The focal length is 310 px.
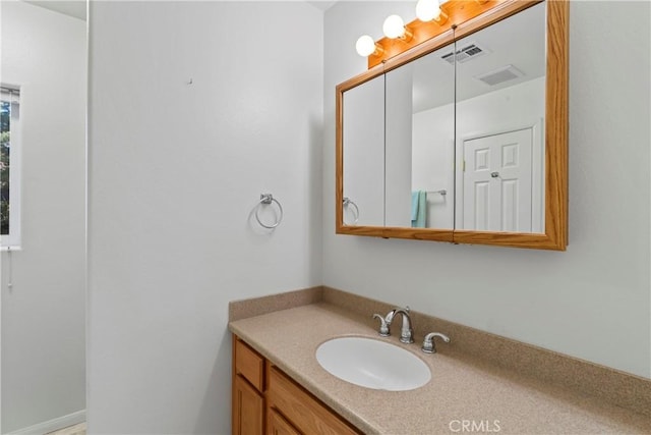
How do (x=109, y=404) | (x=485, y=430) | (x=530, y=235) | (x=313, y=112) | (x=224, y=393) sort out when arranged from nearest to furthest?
1. (x=485, y=430)
2. (x=530, y=235)
3. (x=109, y=404)
4. (x=224, y=393)
5. (x=313, y=112)

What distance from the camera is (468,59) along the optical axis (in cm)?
112

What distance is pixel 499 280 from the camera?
1.08 metres

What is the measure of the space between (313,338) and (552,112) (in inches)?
44.6

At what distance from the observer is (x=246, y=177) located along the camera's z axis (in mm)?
1550

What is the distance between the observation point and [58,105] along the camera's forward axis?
6.15ft

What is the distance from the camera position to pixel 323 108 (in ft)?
6.00

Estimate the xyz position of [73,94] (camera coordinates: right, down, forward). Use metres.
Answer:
(-1.55, -0.76, 1.92)

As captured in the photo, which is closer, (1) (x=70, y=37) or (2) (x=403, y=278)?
(2) (x=403, y=278)

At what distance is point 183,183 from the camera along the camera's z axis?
1.38 metres

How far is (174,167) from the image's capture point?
1353mm

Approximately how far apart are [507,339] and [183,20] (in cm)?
181

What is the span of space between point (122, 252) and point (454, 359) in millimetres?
1325

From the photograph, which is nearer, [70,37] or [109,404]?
[109,404]

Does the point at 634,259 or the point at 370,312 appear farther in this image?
the point at 370,312

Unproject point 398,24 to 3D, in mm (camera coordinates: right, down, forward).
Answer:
(297, -786, 1271)

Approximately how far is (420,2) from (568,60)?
559 mm

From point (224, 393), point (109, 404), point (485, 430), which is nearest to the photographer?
point (485, 430)

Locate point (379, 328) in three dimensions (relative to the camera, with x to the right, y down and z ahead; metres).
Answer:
(0.24, 0.49, 1.38)

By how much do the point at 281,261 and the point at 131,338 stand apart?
2.41 ft

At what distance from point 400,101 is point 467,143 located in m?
0.41

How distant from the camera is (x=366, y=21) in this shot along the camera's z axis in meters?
1.57

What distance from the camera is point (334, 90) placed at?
5.78 ft
